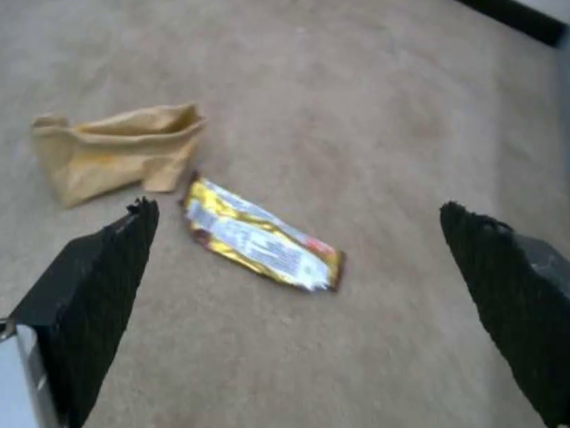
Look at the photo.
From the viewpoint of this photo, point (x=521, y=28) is 97.6cm away.
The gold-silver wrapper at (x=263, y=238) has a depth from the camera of 40.8cm.
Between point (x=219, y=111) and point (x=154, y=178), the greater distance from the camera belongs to point (x=219, y=111).
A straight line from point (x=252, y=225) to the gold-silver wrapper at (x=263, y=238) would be 1.9cm long.
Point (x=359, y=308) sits 39.9cm from the camera.
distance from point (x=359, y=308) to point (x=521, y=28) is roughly 93.6cm
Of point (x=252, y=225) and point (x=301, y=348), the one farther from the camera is point (x=252, y=225).
